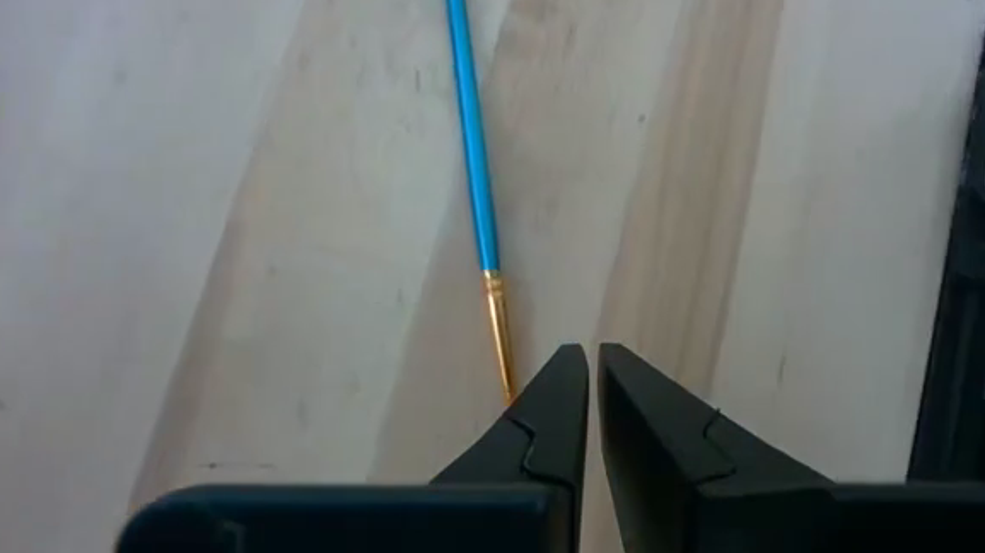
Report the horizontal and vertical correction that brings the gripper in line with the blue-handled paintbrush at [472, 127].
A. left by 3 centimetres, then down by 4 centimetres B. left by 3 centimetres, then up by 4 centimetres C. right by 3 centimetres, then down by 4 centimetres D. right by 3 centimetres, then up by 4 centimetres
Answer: B.
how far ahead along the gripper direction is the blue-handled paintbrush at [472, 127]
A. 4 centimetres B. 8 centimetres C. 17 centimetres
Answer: A.
